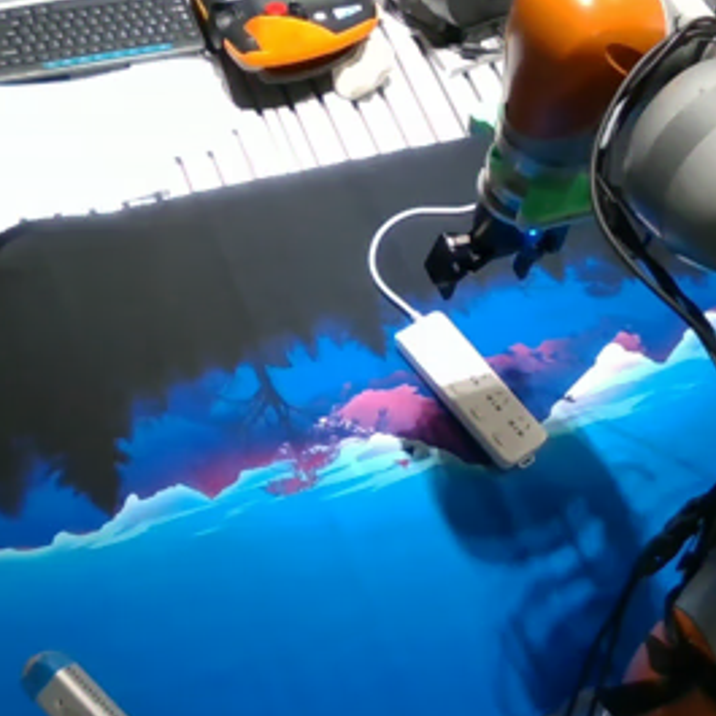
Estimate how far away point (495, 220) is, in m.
1.20
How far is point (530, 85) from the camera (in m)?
1.01
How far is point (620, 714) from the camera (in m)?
1.00
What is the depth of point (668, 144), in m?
0.86
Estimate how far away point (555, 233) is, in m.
1.28
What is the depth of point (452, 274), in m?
1.28
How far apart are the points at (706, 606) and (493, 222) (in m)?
0.45
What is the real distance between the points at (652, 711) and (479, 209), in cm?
51.9
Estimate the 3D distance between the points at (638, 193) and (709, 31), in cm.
19.1
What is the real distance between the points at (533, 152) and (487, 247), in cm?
18.3
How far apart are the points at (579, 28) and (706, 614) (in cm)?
46.0
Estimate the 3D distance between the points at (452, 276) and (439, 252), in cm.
3.8
